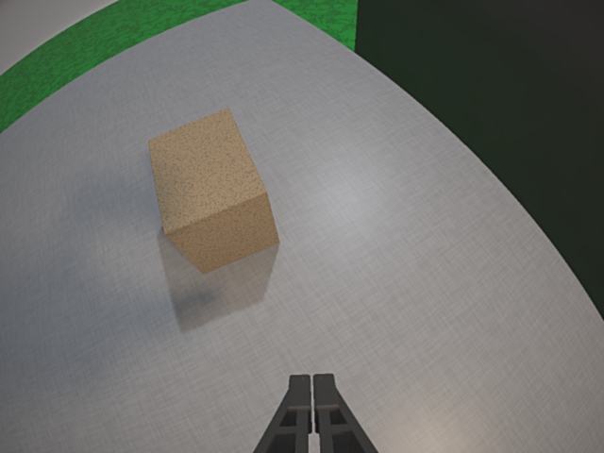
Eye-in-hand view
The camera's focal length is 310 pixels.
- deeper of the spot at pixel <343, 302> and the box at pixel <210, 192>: spot at pixel <343, 302>
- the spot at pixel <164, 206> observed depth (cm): 19.2
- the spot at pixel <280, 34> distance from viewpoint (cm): 42.2
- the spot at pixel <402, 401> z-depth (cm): 19.8
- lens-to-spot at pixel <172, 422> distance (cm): 19.5
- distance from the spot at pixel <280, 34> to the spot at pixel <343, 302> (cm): 40.6
